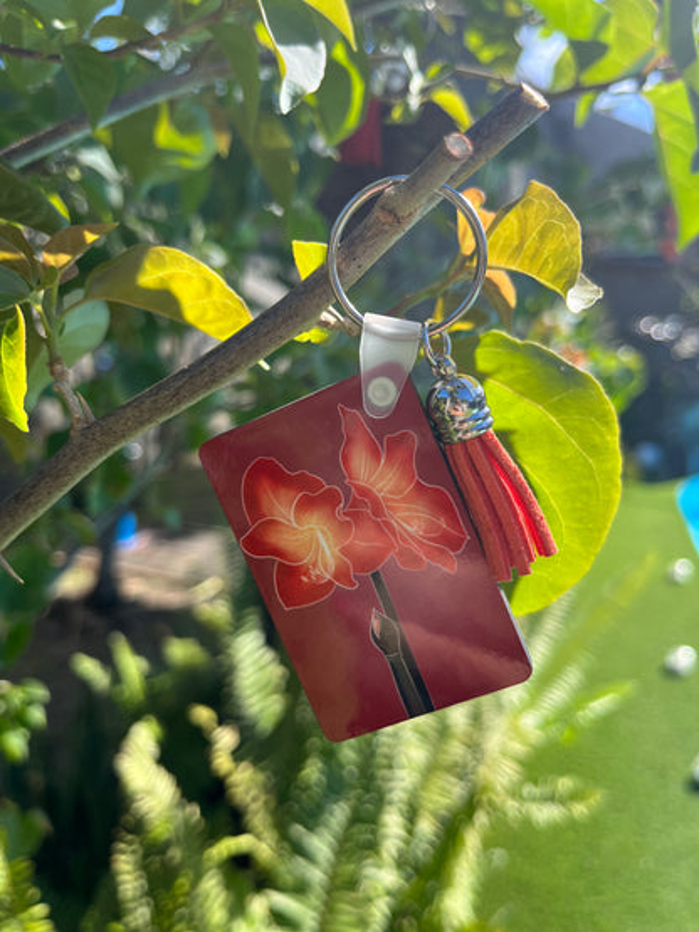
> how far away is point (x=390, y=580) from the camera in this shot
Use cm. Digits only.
25.8
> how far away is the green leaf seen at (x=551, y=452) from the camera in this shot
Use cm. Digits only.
26.3
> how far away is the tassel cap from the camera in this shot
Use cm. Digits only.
24.8
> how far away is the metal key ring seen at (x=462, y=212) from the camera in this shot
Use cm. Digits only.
24.9
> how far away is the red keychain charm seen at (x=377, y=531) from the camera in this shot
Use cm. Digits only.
25.7
